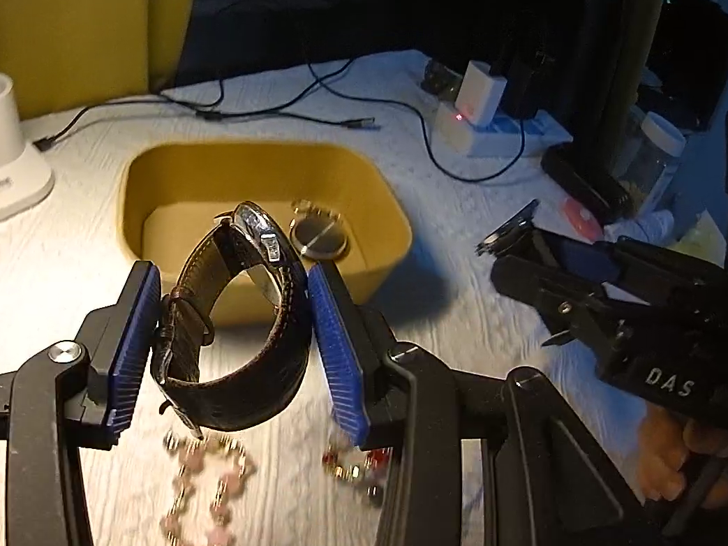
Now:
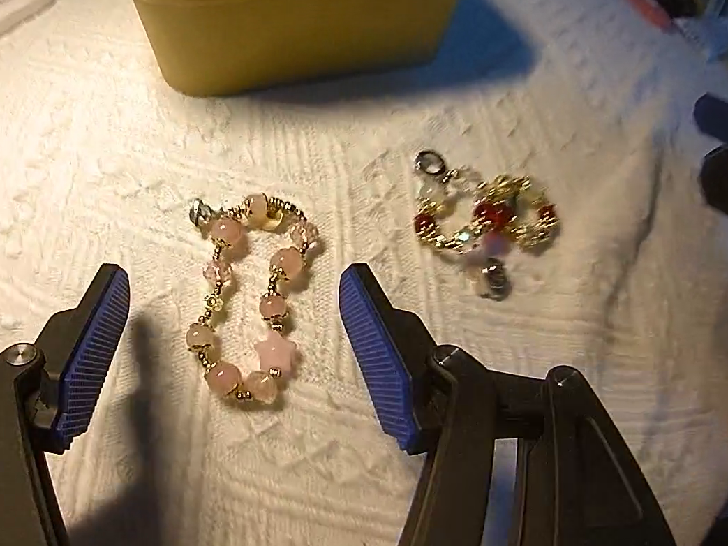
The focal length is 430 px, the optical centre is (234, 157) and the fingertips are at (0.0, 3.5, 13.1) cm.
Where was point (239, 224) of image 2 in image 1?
[198, 450]
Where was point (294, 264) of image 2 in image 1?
[234, 483]
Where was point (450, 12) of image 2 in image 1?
[383, 278]
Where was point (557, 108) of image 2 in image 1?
[460, 354]
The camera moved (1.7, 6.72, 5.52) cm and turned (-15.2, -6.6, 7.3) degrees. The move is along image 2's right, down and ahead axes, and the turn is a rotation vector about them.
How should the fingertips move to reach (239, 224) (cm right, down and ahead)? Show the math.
Same point in image 1: (198, 450)
Lens distortion: too large to triangulate
Depth ≈ 13.9 cm
Right of the camera = (x - centre x) · depth / focal length = (239 - 234) · 13.9 / 430 = 0.2 cm
Down from the camera = (y - centre y) · depth / focal length = (224 - 157) · 13.9 / 430 = 2.2 cm
From the fingertips = (right, down, depth) - fingertips = (0.2, 2.2, 13.9) - (0.0, 3.5, 13.1) = (0.2, -1.3, 0.8) cm
If I closed now, would that point be between the fingertips? maybe
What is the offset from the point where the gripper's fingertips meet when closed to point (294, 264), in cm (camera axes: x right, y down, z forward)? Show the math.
Same point in image 1: (234, 483)
Lens distortion: too large to triangulate
Depth ≈ 12.8 cm
Right of the camera = (x - centre x) · depth / focal length = (294 - 234) · 12.8 / 430 = 1.8 cm
Down from the camera = (y - centre y) · depth / focal length = (264 - 157) · 12.8 / 430 = 3.2 cm
From the fingertips = (right, down, depth) - fingertips = (1.8, 3.2, 12.8) - (0.0, 3.5, 13.1) = (1.8, -0.3, -0.3) cm
If I closed now, would that point be between the fingertips? yes
